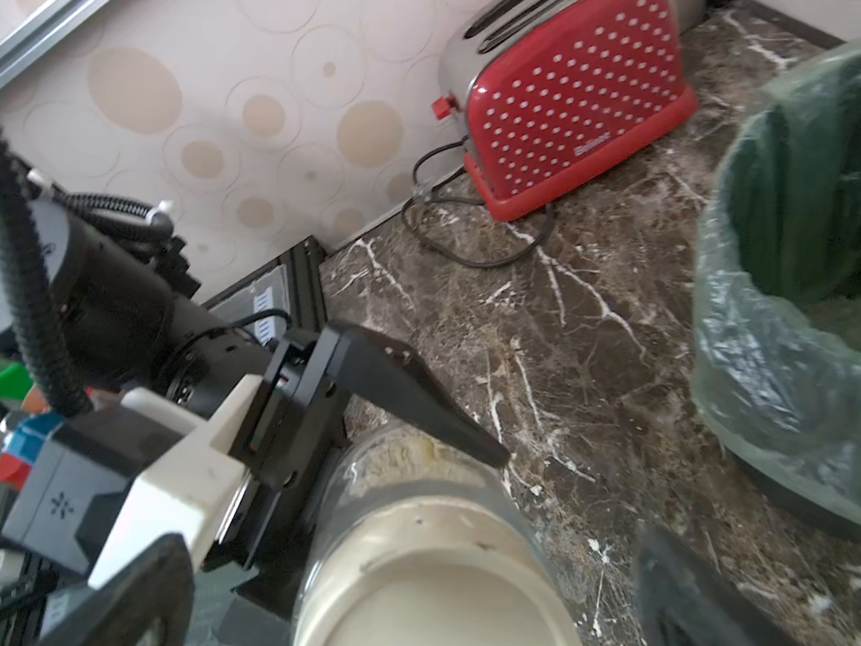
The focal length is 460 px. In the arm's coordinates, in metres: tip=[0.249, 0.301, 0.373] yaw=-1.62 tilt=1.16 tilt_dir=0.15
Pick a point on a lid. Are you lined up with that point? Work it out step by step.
Lid: at (439, 624)
Where the gripper would land if lowered straight down: (458, 574)
Gap right in the image ≈ -0.009 m
Gap up in the image ≈ -0.008 m
Image right, in the arm's axes = (cos(yaw), sin(yaw)) = (cos(-1.62), sin(-1.62)) = (-0.049, -0.999)
Image up, in the arm's axes = (-sin(yaw), cos(yaw)) = (0.999, -0.049)
Move = gap right · image right + gap up · image up = -0.009 · (-0.049, -0.999) + (-0.008) · (0.999, -0.049) = (-0.008, 0.009) m
Target = tip + move = (0.249, 0.301) + (-0.008, 0.009) = (0.241, 0.310) m
Length of the move = √((-0.008)² + 0.009²) = 0.012 m
Lined up (within 0.02 m)? 0.012 < 0.02, so yes
